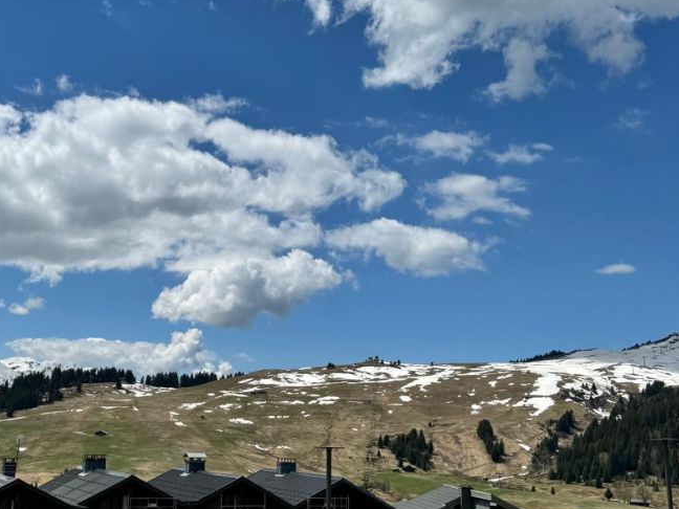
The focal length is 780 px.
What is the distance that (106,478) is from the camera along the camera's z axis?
203ft

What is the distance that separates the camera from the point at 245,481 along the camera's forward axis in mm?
64160

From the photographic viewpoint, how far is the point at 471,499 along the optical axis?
236ft

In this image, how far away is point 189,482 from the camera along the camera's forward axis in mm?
68379

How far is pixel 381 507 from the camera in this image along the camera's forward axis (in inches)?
2669

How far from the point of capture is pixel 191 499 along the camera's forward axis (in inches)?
2436
